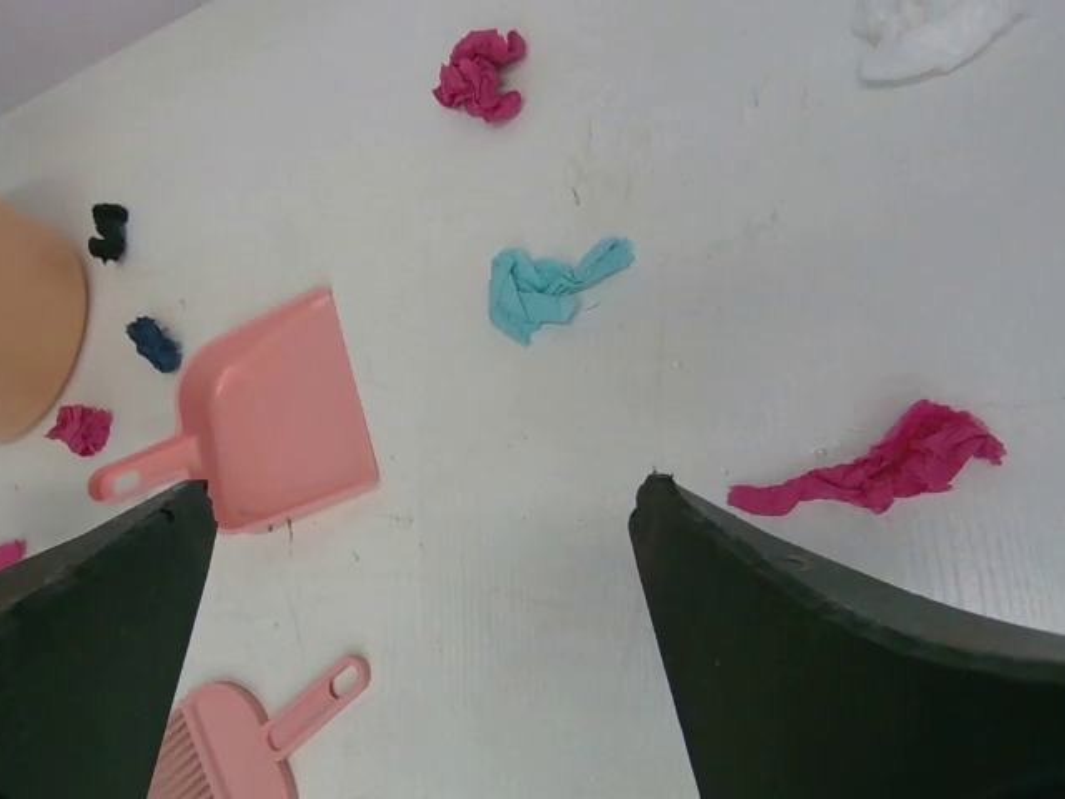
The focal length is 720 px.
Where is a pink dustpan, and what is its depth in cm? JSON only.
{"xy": [268, 440], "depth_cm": 48.4}
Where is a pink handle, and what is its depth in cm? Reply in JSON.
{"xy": [317, 706], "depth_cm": 42.0}
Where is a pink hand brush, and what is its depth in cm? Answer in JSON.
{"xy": [223, 753], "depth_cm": 44.8}
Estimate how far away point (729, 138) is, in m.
0.37
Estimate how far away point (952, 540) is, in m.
0.28
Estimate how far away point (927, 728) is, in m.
0.06
